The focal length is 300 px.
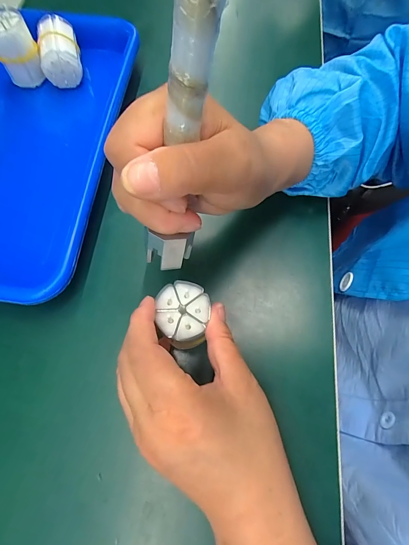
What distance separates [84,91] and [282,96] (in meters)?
0.228

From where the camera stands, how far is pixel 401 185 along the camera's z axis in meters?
0.294

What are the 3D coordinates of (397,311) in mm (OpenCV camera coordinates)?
(139, 28, 216)

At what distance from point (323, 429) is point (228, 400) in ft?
0.396

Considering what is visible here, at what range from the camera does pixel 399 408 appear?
0.704ft

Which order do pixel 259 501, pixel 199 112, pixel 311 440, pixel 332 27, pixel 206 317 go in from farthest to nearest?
pixel 332 27 > pixel 311 440 > pixel 206 317 > pixel 259 501 > pixel 199 112

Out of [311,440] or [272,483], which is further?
[311,440]

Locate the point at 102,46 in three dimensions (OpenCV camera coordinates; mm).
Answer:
(-119, -263, 348)

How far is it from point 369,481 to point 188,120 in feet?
0.792

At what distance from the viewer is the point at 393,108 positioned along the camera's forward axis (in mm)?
246

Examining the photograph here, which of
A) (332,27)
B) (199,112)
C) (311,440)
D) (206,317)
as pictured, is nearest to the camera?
(199,112)

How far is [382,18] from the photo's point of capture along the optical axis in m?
0.648

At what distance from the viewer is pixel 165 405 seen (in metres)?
0.149

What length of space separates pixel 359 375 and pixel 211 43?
0.269 m

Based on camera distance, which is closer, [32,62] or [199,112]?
[199,112]

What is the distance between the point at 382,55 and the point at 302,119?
0.337 feet

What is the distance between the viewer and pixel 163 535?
20.5 centimetres

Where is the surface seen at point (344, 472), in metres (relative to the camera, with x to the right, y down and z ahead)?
(0.102, 0.145, 0.217)

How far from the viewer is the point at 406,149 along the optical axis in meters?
0.255

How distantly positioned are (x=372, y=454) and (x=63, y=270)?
271mm

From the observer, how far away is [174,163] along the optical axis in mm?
125

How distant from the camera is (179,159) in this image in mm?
125

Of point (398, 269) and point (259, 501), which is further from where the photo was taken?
point (398, 269)
